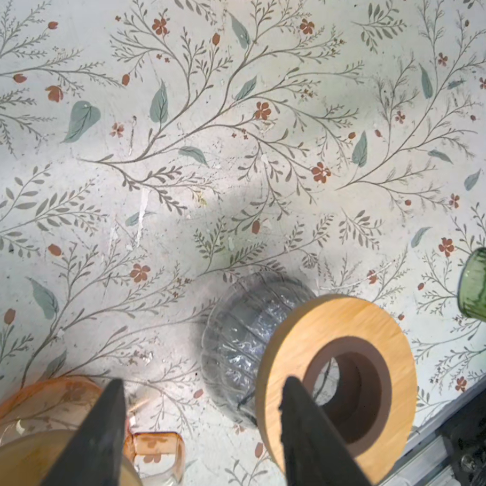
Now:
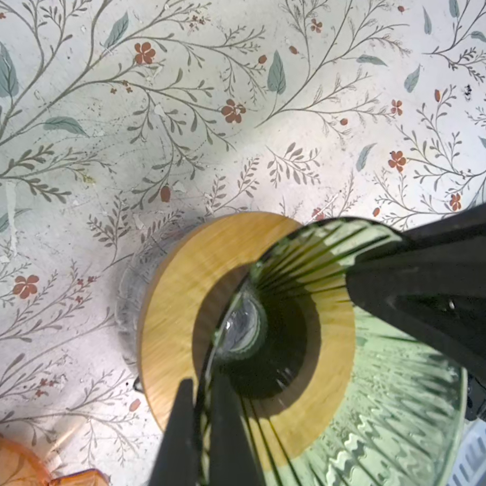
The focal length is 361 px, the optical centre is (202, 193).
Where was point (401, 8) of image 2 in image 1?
[473, 117]
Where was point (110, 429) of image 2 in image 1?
[176, 408]
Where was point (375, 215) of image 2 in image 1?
[419, 289]
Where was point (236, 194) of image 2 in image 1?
[310, 241]
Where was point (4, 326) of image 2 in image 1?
[118, 300]
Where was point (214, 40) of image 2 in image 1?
[318, 112]
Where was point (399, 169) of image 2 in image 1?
[447, 254]
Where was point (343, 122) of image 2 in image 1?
[407, 202]
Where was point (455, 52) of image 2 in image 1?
out of view
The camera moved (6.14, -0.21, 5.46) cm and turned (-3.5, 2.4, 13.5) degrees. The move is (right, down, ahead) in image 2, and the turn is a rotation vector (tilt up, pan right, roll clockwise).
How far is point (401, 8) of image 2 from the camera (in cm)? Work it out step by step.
In image 1: (473, 117)
Lens distortion: small, but non-square pixels can throw off triangulation
Estimated depth ~ 34.1 cm
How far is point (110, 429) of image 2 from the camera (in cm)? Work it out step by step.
In image 1: (176, 408)
Lens distortion: small, but non-square pixels can throw off triangulation
Estimated depth ~ 22.9 cm
